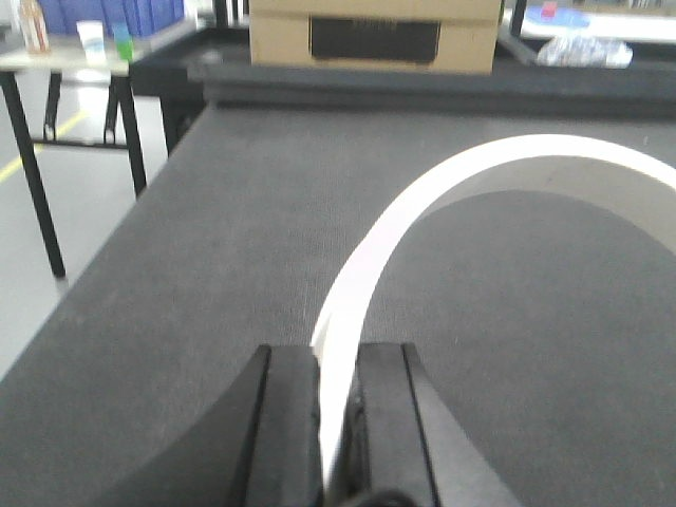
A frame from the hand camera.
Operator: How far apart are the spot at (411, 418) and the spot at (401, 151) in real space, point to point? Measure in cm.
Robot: 79.7 centimetres.
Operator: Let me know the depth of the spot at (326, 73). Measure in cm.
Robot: 98.8 centimetres.
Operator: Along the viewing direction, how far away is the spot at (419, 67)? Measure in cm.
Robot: 100.5 centimetres.
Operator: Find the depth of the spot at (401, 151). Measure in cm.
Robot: 85.6 centimetres.
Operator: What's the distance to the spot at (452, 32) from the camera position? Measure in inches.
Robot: 38.4 inches.
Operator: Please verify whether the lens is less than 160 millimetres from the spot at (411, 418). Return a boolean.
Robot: True
